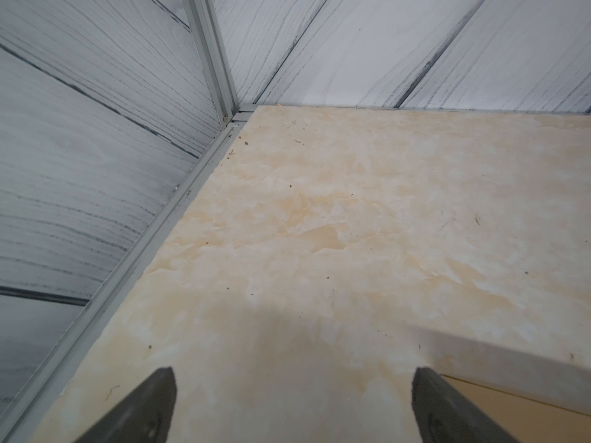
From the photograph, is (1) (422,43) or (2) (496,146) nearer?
(2) (496,146)

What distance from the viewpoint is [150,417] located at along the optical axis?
72mm

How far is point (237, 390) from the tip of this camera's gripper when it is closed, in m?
0.08

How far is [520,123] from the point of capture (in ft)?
1.00

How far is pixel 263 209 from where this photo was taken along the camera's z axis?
0.811 feet

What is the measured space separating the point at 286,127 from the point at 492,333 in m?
0.30

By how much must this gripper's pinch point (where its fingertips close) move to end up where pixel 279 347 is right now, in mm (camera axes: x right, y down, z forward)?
(-7, 24, 70)

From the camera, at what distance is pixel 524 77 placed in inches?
12.02

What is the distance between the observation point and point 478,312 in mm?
170

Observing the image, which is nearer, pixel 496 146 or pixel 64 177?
pixel 64 177

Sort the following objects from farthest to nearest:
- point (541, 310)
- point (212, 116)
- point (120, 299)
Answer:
point (212, 116) > point (120, 299) > point (541, 310)

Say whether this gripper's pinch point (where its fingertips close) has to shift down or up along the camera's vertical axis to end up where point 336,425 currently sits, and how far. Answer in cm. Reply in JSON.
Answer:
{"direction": "down", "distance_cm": 5.1}

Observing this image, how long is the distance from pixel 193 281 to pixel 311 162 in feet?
0.57

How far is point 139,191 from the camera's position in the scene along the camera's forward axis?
11.44 inches

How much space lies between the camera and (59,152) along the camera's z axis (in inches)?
8.64

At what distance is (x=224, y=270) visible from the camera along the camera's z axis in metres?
0.20

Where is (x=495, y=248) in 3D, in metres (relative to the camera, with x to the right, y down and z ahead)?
(0.157, 0.020, 0.200)

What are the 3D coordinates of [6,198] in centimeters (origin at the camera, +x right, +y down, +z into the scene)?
(-22.9, -1.7, 18.8)

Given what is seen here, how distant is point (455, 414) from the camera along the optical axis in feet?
0.23

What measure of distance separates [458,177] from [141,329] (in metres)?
0.31

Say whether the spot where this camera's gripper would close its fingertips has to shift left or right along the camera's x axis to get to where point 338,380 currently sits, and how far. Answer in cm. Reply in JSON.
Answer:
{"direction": "right", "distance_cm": 2.9}

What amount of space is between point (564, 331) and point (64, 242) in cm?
39.4

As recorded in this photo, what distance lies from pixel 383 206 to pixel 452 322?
106 millimetres

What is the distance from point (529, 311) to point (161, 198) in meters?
0.37

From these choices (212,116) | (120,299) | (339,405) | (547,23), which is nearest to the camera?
(339,405)

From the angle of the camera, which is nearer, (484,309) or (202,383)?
(202,383)

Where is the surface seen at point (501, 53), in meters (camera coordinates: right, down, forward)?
(0.229, -0.176, 0.297)
